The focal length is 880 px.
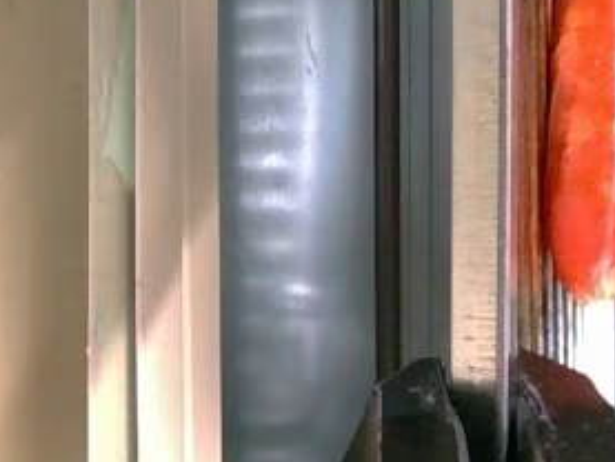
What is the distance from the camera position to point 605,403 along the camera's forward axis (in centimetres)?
7.7

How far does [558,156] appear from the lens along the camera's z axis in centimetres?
11.7

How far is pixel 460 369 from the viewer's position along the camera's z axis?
0.260 feet

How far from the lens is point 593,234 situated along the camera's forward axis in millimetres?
114
